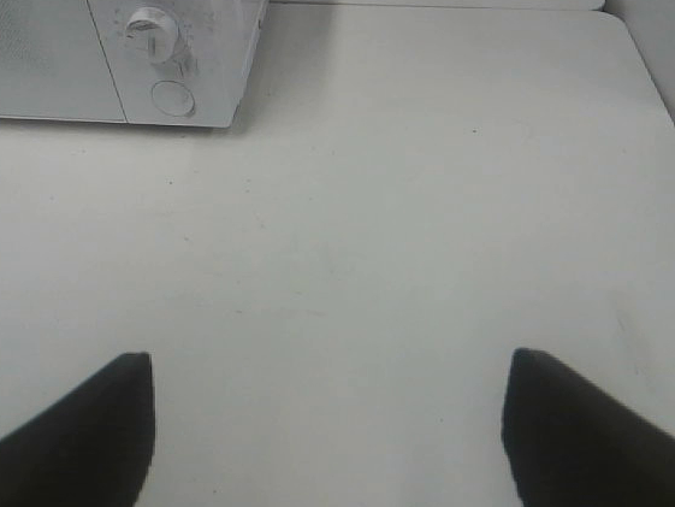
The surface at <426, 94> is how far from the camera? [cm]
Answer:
58.7 cm.
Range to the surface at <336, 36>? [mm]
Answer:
651 mm.
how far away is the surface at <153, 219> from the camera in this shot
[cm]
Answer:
48.0 cm.
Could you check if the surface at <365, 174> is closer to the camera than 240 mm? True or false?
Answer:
False.
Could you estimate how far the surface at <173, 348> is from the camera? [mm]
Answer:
407 mm.
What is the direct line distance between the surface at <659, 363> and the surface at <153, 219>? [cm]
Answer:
38.1 cm.
